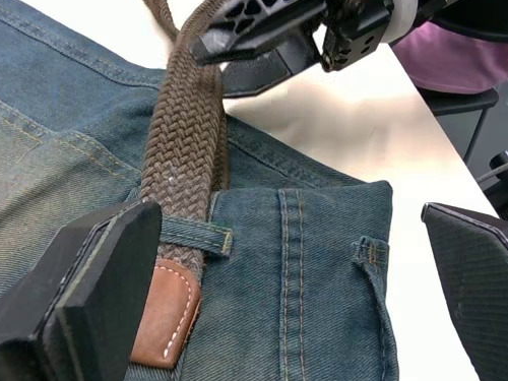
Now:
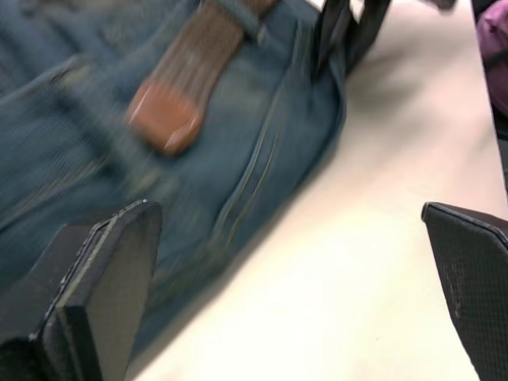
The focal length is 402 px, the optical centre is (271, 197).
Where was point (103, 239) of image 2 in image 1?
on the gripper
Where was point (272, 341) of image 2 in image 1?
out of view
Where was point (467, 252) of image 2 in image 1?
on the gripper
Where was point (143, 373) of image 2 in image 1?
out of view
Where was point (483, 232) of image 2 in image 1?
on the gripper
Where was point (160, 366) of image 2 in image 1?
out of view
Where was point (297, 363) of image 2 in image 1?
out of view
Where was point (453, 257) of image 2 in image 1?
on the gripper
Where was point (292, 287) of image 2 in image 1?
out of view
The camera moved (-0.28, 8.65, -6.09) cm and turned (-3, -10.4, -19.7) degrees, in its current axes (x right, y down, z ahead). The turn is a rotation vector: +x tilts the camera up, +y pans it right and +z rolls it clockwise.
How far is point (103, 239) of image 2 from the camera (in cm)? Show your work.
Same point in image 1: it moves with the camera, so can't triangulate
Depth by eye: about 7.0 cm
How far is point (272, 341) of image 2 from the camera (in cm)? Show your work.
Same point in image 1: out of view, so can't triangulate
Depth by eye: about 19.4 cm
